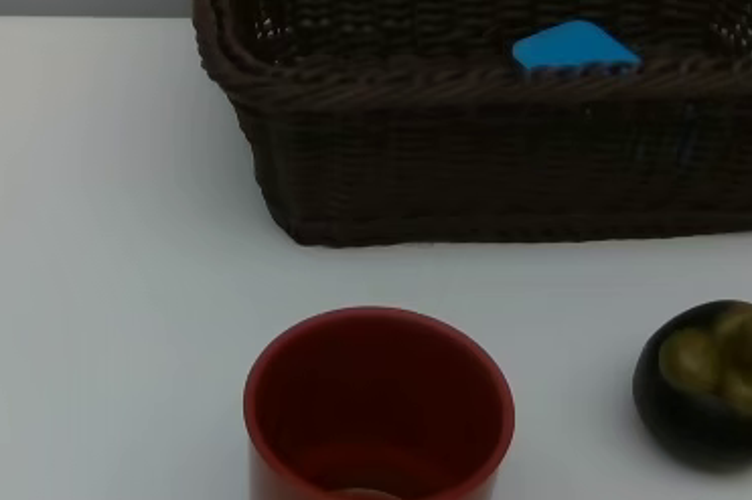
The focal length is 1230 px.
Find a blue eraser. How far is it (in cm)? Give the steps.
Position in the image: (568, 45)
Endpoints: (513, 47), (618, 41)
Size in the image = sqrt((618 - 513)^2 + (47 - 41)^2) = 105 px
Real size ≈ 4.9 cm
Depth = focal length * real size / size in the image = 1230 * 4.9 / 105 = 57.4 cm
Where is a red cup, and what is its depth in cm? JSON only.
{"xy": [376, 409], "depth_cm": 41.6}
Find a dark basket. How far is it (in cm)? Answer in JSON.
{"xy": [357, 41], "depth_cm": 62.2}
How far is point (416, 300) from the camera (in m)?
0.516
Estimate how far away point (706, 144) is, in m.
0.491
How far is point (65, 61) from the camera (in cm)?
61.8
